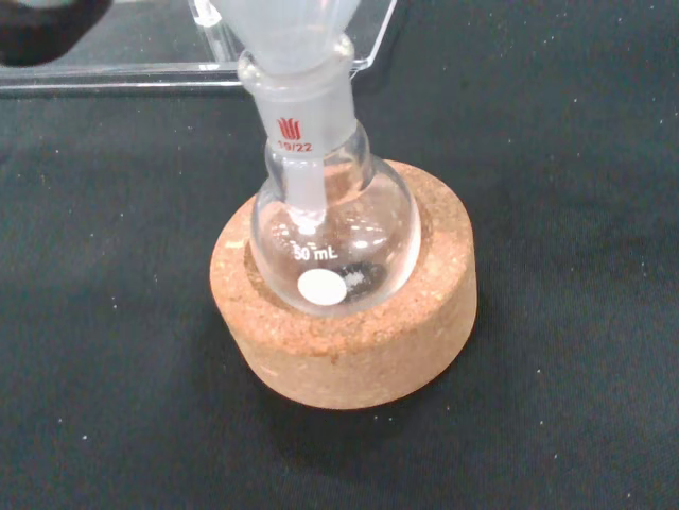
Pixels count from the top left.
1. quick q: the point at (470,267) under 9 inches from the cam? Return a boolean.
True
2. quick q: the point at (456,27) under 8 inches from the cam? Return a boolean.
False
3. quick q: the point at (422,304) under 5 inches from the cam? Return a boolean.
False
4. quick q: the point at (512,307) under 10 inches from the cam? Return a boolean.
True
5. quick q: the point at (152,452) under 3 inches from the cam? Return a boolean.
False
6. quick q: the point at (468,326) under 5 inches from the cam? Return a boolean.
False
